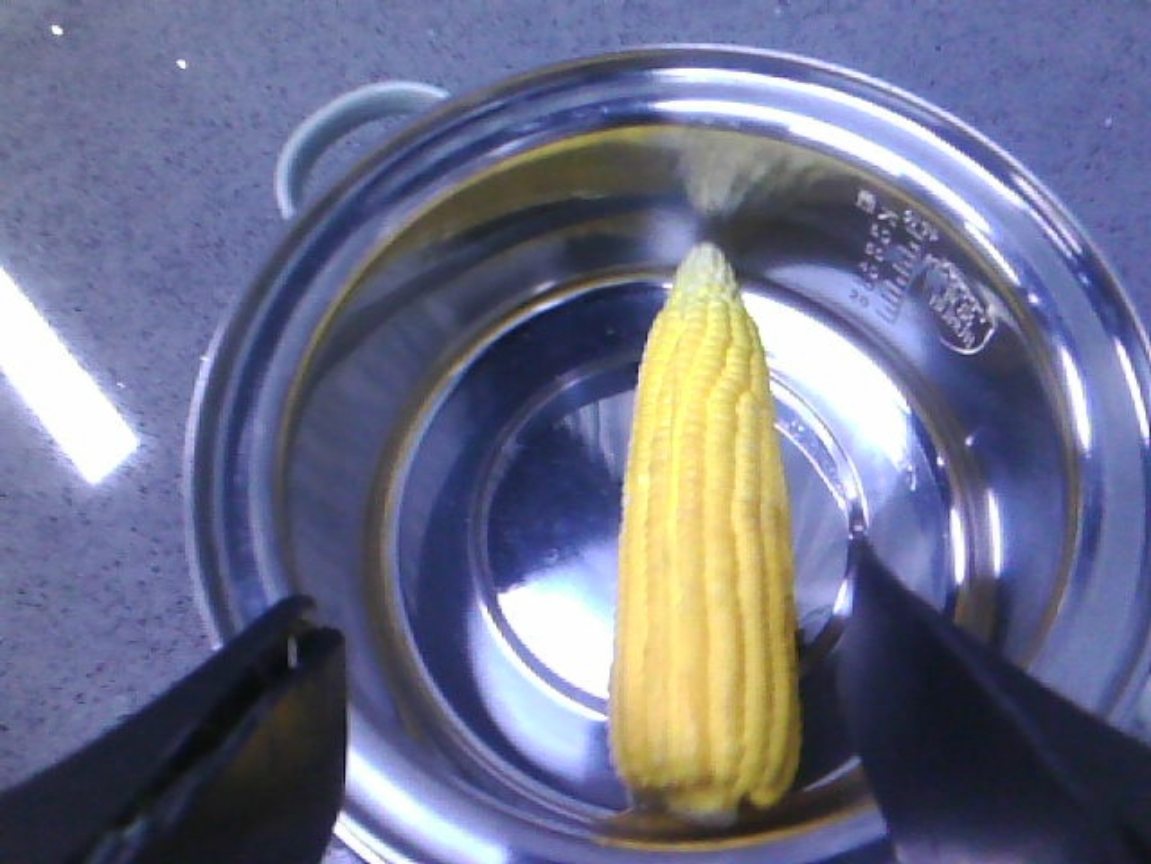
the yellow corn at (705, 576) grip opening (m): 0.047
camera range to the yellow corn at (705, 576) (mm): 231
